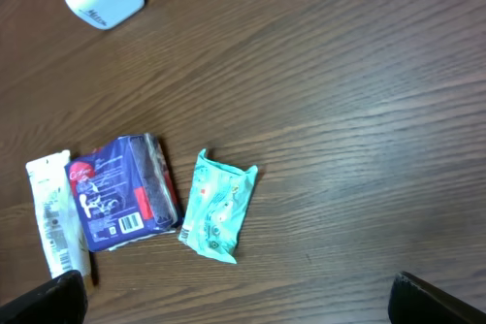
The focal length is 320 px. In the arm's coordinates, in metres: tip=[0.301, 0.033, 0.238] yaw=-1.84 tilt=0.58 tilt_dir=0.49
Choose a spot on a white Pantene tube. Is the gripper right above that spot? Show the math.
White Pantene tube: at (104, 14)
Spot straight below the gripper: (336, 204)
Error right in the picture: about -0.300 m
Error up in the picture: about 0.242 m
Picture right, in the arm's axes = (cos(yaw), sin(yaw)) = (cos(-1.84), sin(-1.84)) = (-0.266, -0.964)
Picture up, in the arm's axes = (-sin(yaw), cos(yaw)) = (0.964, -0.266)
Move = error right * picture right + error up * picture up = -0.300 * (-0.266, -0.964) + 0.242 * (0.964, -0.266) = (0.313, 0.225) m
Goal = tip + move = (0.301, 0.033) + (0.313, 0.225) = (0.614, 0.258) m
Length of the move = sqrt(0.313^2 + 0.225^2) = 0.385 m
Lined up (within 0.02 m)? 0.385 >= 0.02, so no
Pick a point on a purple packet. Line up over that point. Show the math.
Purple packet: at (118, 176)
Spot straight below the gripper: (336, 204)
Error right in the picture: about -0.237 m
Error up in the picture: about 0.026 m
Picture right, in the arm's axes = (cos(yaw), sin(yaw)) = (cos(-1.84), sin(-1.84)) = (-0.266, -0.964)
Picture up, in the arm's axes = (-sin(yaw), cos(yaw)) = (0.964, -0.266)
Move = error right * picture right + error up * picture up = -0.237 * (-0.266, -0.964) + 0.026 * (0.964, -0.266) = (0.088, 0.222) m
Goal = tip + move = (0.301, 0.033) + (0.088, 0.222) = (0.389, 0.255) m
Length of the move = sqrt(0.088^2 + 0.222^2) = 0.239 m
Lined up already (within 0.02 m)? 0.239 >= 0.02, so no
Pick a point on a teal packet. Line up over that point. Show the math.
Teal packet: at (222, 185)
Spot straight below the gripper: (336, 204)
Error right in the picture: about -0.119 m
Error up in the picture: about 0.016 m
Picture right, in the arm's axes = (cos(yaw), sin(yaw)) = (cos(-1.84), sin(-1.84)) = (-0.266, -0.964)
Picture up, in the arm's axes = (-sin(yaw), cos(yaw)) = (0.964, -0.266)
Move = error right * picture right + error up * picture up = -0.119 * (-0.266, -0.964) + 0.016 * (0.964, -0.266) = (0.047, 0.110) m
Goal = tip + move = (0.301, 0.033) + (0.047, 0.110) = (0.348, 0.143) m
Length of the move = sqrt(0.047^2 + 0.110^2) = 0.120 m
Lined up already (within 0.02 m)? 0.120 >= 0.02, so no
